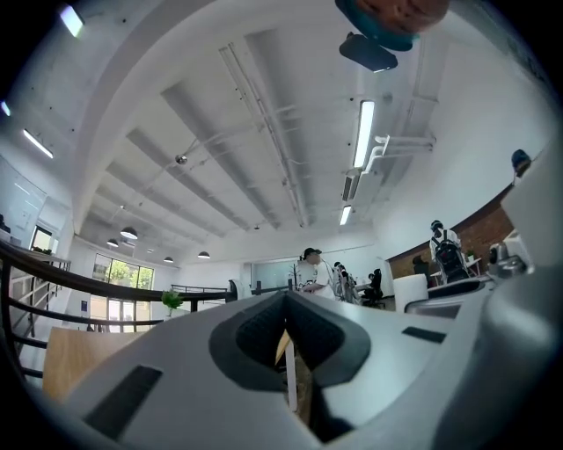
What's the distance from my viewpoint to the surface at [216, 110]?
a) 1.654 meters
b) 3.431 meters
a) 1.654 meters
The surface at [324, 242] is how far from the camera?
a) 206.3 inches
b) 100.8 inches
a) 206.3 inches
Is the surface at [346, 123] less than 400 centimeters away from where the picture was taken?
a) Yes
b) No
a) Yes
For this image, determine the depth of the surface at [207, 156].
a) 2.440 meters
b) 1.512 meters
a) 2.440 meters
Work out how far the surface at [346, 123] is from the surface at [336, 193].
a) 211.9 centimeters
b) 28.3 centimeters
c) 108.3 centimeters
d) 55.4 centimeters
a) 211.9 centimeters
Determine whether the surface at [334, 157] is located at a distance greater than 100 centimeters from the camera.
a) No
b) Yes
b) Yes
